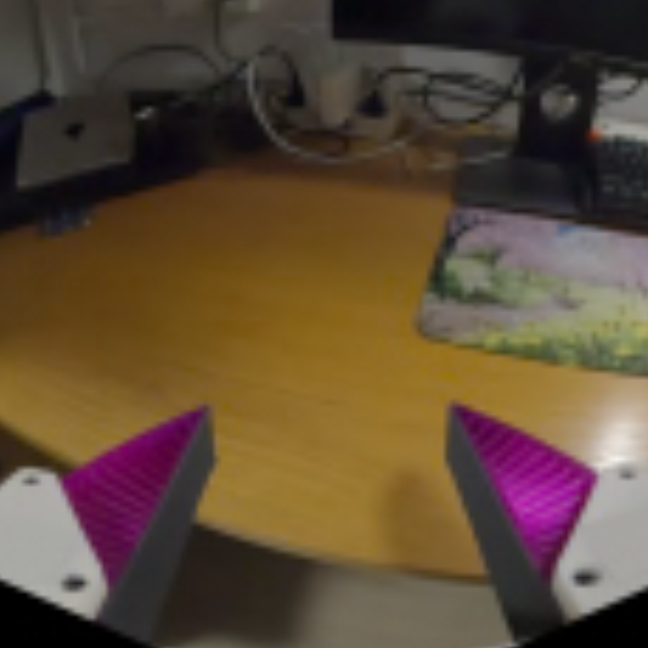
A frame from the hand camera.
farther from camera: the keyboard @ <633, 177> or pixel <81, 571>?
keyboard @ <633, 177>
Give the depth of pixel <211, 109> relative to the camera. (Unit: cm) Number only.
78.8
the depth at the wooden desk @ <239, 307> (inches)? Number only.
17.8
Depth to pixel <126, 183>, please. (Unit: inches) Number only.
23.3
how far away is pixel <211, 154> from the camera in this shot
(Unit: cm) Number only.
68.6
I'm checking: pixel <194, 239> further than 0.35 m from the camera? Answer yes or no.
yes
